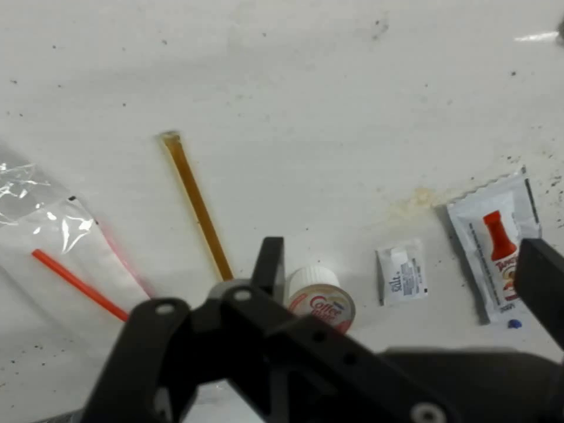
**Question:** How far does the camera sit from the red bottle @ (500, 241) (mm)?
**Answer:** approximately 219 mm

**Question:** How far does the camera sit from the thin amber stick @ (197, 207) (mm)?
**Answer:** approximately 218 mm

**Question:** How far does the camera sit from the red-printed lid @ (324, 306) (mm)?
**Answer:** approximately 210 mm

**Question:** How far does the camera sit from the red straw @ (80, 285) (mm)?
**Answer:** approximately 218 mm

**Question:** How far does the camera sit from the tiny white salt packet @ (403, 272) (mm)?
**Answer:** approximately 230 mm

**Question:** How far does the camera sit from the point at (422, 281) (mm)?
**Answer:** approximately 235 mm

